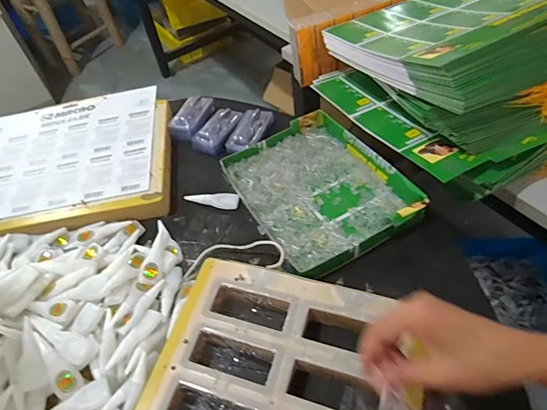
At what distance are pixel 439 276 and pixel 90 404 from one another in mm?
444

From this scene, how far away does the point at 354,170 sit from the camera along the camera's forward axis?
652 mm

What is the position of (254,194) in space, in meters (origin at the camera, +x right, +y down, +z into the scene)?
(-0.031, -0.017, 0.628)

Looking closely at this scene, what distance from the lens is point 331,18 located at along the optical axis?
2.457 ft

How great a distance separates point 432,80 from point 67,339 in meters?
0.549

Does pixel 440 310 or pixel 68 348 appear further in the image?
pixel 68 348

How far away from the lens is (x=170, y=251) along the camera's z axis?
570 millimetres

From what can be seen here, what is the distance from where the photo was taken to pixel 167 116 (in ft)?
2.427

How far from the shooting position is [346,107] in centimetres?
67.3

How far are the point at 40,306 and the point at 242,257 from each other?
0.274m

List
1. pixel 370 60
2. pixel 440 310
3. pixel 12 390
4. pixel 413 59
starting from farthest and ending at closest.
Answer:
1. pixel 370 60
2. pixel 413 59
3. pixel 12 390
4. pixel 440 310

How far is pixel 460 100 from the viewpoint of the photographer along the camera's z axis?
1.625 ft

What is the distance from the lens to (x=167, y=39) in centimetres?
242.6

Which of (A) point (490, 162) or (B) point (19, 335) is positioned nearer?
(B) point (19, 335)

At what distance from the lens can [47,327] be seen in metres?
0.465

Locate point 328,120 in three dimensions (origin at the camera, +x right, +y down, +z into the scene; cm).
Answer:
(9.4, -14.8, 71.1)

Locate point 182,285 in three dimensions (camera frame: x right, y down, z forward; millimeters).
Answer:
(-125, 110, 544)

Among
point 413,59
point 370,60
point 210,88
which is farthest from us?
point 210,88

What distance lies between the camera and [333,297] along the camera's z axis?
480mm

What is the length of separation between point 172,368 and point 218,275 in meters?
0.124

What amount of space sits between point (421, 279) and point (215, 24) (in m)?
2.288

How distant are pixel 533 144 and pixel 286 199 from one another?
33.8cm

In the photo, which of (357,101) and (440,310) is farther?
(357,101)
